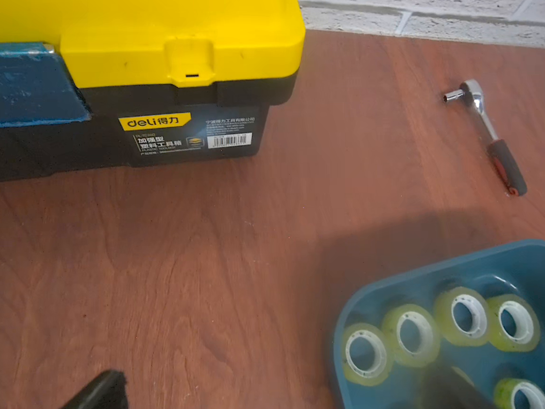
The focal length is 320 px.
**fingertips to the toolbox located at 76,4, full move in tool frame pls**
10.4 centimeters left, then 9.7 centimeters up, then 12.6 centimeters forward.

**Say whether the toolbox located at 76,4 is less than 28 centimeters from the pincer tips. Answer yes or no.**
Yes.

